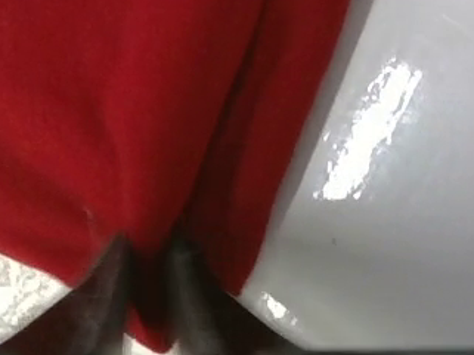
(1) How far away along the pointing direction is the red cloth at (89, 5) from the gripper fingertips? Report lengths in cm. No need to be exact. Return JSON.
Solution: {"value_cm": 5}
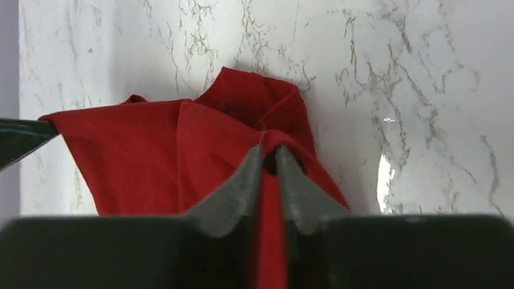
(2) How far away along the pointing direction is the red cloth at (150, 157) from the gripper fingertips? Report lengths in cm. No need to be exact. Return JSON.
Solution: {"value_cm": 6}
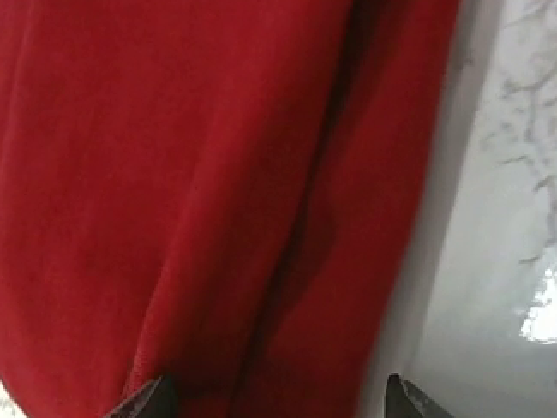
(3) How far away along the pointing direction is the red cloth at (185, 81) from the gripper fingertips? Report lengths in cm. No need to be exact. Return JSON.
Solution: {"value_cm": 8}
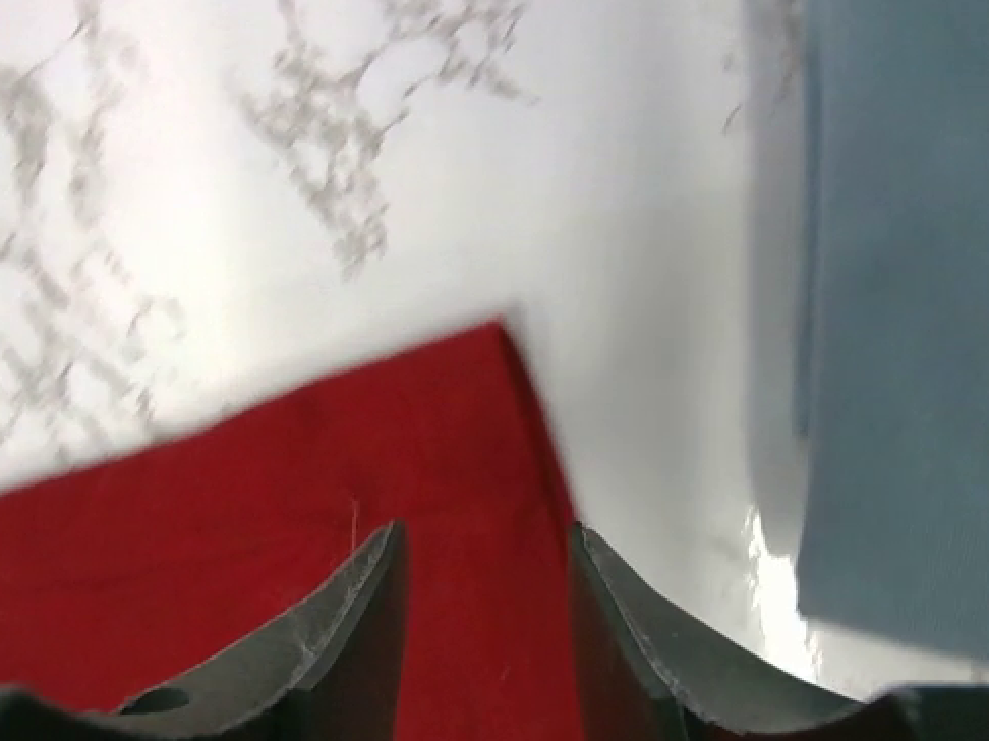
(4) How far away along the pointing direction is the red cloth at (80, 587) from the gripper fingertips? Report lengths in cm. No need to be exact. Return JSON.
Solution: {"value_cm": 2}
